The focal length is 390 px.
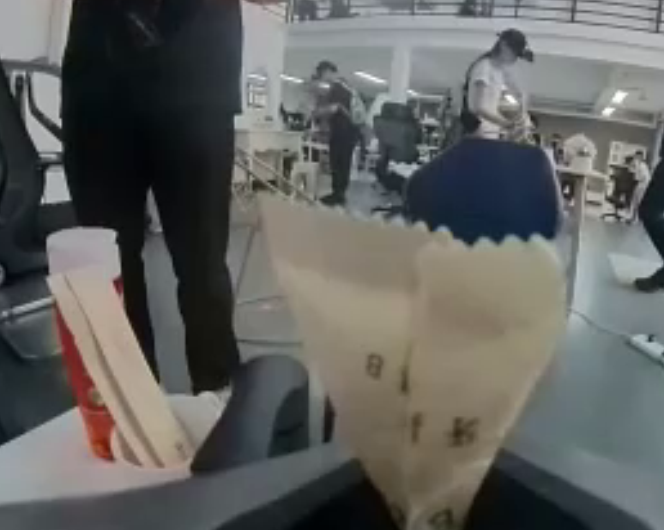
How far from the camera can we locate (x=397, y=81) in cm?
610.9

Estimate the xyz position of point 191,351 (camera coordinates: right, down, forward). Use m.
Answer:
(-0.366, 0.221, 1.020)

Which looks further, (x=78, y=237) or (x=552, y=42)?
(x=552, y=42)

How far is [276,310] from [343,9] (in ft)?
21.28

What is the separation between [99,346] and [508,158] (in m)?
1.00

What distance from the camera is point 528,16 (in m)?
4.72

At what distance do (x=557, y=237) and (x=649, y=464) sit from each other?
0.74 metres

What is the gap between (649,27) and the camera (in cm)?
374.4

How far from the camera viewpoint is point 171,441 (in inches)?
11.78

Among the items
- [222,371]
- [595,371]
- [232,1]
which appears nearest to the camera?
[232,1]

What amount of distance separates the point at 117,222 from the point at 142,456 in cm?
70.6

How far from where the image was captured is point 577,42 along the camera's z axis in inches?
166.00

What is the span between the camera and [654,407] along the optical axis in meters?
1.02

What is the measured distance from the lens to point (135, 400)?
0.29 meters

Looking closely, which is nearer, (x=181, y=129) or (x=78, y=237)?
(x=78, y=237)

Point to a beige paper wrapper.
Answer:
(428, 328)

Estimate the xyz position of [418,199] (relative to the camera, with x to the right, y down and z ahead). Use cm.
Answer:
(24.2, -18.9, 108.1)

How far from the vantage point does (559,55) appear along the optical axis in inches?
175.43
